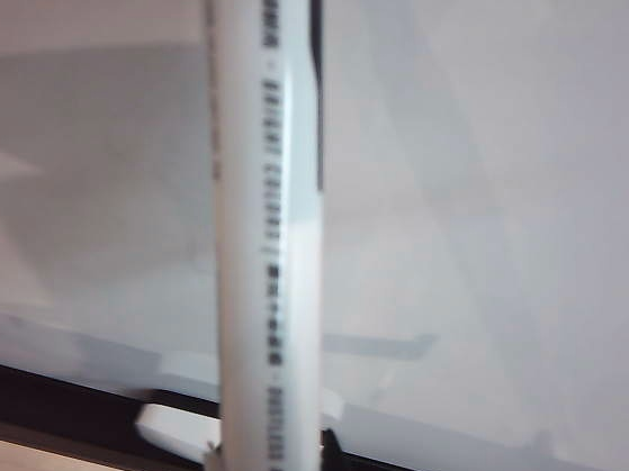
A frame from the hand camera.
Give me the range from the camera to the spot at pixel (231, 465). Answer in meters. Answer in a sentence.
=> The distance from the camera to the spot at pixel (231, 465) is 0.083 m.
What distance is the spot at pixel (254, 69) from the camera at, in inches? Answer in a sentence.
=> From the lens, the spot at pixel (254, 69) is about 2.9 in away.
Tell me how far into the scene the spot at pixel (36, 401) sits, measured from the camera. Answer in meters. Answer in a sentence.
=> The camera sees the spot at pixel (36, 401) at a depth of 0.365 m.
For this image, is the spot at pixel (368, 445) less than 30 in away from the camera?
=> yes
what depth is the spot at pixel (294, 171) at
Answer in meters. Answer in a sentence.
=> The camera is separated from the spot at pixel (294, 171) by 0.078 m.
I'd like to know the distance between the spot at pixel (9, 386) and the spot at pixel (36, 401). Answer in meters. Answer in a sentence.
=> The distance separating the spot at pixel (9, 386) and the spot at pixel (36, 401) is roughly 0.022 m.
